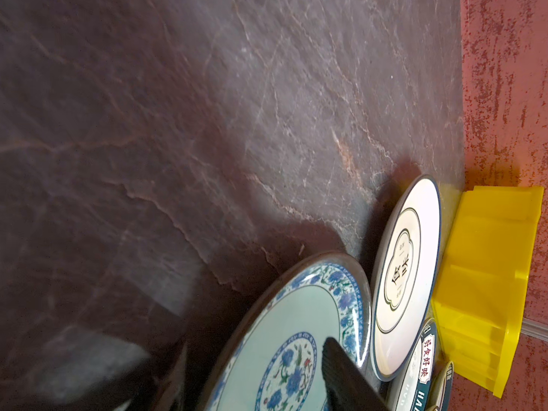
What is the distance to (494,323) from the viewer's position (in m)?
0.35

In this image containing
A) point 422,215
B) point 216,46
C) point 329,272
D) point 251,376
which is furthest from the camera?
point 422,215

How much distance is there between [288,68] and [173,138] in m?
0.07

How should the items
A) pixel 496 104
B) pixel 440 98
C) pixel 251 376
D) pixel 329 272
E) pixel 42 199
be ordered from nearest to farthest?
pixel 42 199
pixel 251 376
pixel 329 272
pixel 440 98
pixel 496 104

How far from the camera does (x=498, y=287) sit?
37.4 cm

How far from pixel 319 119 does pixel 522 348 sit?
1.04 meters

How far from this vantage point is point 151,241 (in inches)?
3.23

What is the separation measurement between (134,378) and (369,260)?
0.612 feet

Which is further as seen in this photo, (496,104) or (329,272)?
(496,104)

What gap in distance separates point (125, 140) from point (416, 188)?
0.23 metres

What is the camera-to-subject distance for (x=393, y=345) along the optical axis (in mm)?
268

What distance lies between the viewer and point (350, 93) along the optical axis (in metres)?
0.16

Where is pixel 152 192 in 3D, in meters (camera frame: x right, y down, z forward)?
(-0.040, -0.004, 0.081)

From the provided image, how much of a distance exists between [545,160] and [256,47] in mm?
551

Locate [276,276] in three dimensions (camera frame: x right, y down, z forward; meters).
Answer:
(0.001, 0.035, 0.132)

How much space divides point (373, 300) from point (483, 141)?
0.42m

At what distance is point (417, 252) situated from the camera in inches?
11.88

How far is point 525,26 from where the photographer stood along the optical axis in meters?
0.34

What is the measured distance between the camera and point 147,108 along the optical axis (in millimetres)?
76

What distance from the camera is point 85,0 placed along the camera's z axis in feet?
0.20

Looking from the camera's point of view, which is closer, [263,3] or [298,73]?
[263,3]

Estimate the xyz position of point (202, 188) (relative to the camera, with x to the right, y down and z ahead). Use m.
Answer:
(-0.027, -0.006, 0.094)

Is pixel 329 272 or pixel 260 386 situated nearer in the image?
pixel 260 386
